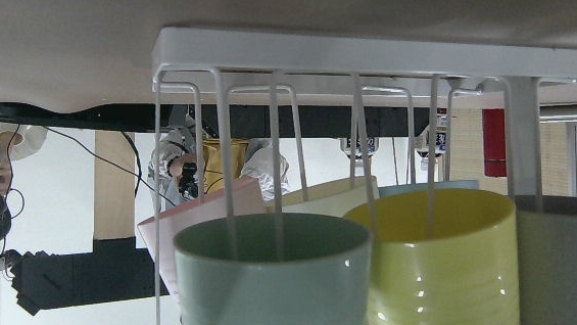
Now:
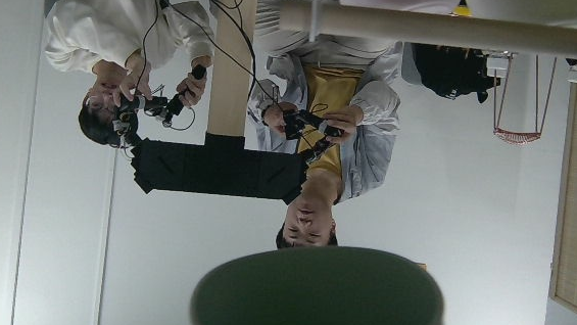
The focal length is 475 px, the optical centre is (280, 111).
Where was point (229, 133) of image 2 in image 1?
[117, 236]
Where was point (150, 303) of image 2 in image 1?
out of view
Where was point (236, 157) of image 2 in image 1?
[128, 258]
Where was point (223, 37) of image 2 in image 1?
[102, 139]
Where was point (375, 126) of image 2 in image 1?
[267, 192]
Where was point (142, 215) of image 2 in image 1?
hidden
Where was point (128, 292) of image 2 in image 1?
out of view
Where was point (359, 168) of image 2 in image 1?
hidden
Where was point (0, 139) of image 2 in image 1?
out of view
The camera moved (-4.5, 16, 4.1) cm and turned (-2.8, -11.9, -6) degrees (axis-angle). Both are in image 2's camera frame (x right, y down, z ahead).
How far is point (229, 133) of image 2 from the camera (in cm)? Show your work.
Same point in image 1: (117, 236)
Lens distortion: small
Without the rotation = (117, 236) rotated by (2.8, 11.9, 6) degrees = (212, 194)
Disparity in y = 194 - 133 = 61 px
Pixels from centre = 194 - 111 = 83 px
Depth = (focal length · move down - pixels from centre · move ahead) / disparity = (475 · 16 - 83 · 4.1) / 61 = (7600 - 340.3) / 61 = 7259.7 / 61 = 119.0 cm
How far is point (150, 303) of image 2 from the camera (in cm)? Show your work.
Same point in image 1: out of view, so can't triangulate
Depth by eye ≈ 250.3 cm
